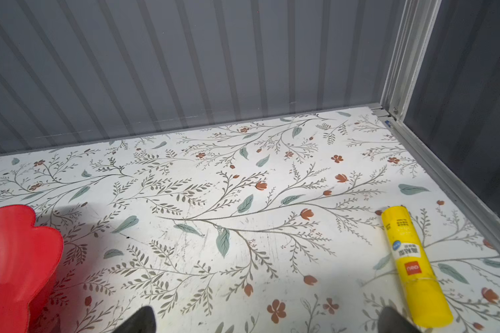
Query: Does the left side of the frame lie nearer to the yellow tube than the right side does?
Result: no
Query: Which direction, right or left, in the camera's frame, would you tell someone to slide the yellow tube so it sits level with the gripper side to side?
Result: left
